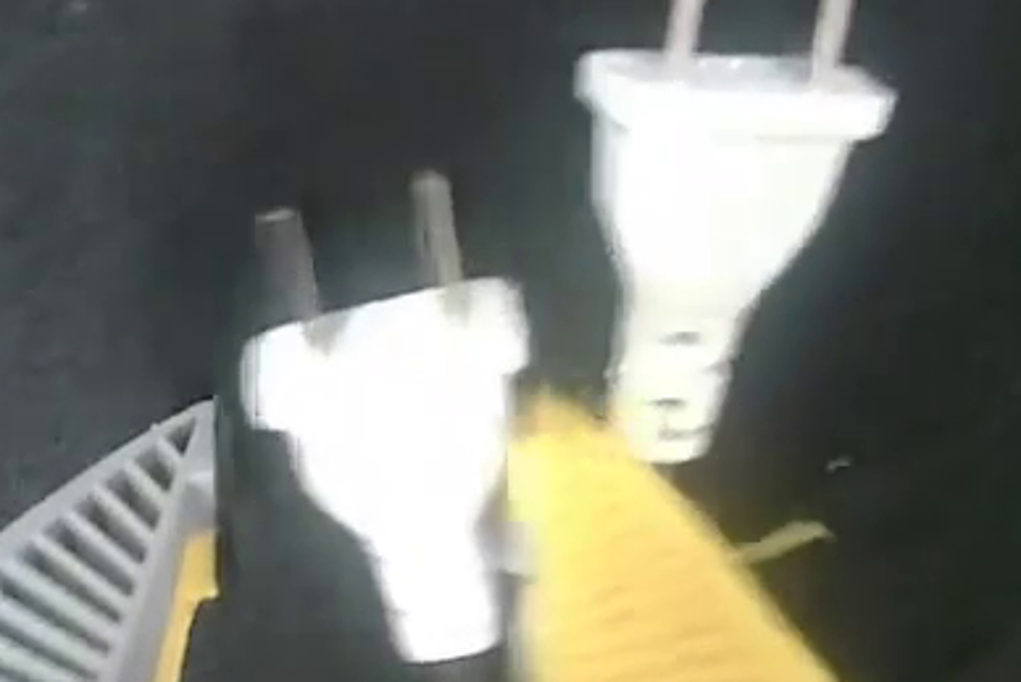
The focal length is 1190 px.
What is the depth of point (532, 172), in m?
0.113
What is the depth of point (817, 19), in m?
0.109
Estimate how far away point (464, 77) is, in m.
0.110
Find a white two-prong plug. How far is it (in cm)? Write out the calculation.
Pixel: (385, 393)
Opposite edges: (246, 401), (508, 428)
Size in pixels = √((508 − 246)² + (428 − 401)²) = 263 px
Real size ≈ 2.5 cm
Depth = focal length × real size ÷ size in pixels = 1190 × 2.5 ÷ 263 = 11.3 cm
